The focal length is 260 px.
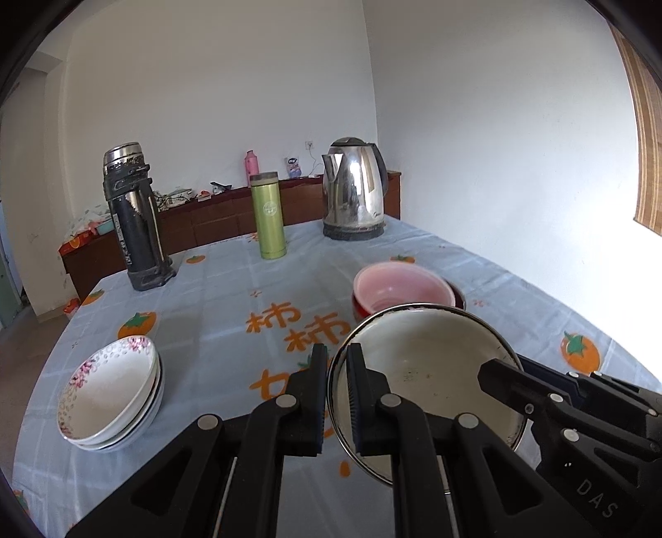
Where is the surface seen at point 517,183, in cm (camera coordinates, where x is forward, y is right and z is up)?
(119.0, 115.2, 63.9)

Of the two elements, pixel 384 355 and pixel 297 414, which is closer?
pixel 297 414

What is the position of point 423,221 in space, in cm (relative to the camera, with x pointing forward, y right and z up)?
(223.6, 83.9, 60.1)

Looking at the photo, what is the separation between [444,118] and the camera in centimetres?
155.1

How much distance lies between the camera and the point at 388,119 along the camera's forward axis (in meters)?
2.205

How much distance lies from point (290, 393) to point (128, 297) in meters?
0.570

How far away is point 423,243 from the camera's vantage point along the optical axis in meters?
0.565

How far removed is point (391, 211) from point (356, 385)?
8.608 feet

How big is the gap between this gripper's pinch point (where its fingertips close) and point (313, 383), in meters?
0.041

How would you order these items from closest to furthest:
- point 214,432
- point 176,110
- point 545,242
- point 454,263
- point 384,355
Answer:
point 214,432 < point 384,355 < point 454,263 < point 545,242 < point 176,110

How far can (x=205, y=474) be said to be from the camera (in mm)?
45

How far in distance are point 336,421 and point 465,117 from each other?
2.035m

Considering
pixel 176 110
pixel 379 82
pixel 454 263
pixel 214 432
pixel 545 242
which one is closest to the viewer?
pixel 214 432

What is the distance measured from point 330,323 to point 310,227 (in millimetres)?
440

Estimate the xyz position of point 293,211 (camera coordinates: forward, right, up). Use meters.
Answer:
(2.195, -0.358, 0.662)

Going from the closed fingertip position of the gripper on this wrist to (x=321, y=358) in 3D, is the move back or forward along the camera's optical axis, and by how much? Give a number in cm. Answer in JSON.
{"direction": "back", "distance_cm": 2.4}

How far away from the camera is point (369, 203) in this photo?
589 millimetres

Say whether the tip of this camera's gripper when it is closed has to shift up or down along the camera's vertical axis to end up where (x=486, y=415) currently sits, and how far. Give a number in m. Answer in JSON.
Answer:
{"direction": "down", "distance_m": 0.039}

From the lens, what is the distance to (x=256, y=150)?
216.2 centimetres

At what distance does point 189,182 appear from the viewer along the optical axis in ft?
6.739

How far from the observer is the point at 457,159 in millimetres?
1605

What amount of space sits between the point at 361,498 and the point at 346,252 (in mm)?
462

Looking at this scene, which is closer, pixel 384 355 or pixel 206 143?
pixel 384 355

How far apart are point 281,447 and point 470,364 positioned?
0.120m

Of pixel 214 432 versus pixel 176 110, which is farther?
pixel 176 110

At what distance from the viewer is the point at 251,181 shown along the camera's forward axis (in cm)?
47.0

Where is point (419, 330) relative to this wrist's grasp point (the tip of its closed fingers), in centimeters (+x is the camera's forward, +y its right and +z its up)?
(1.7, 5.2, 0.7)
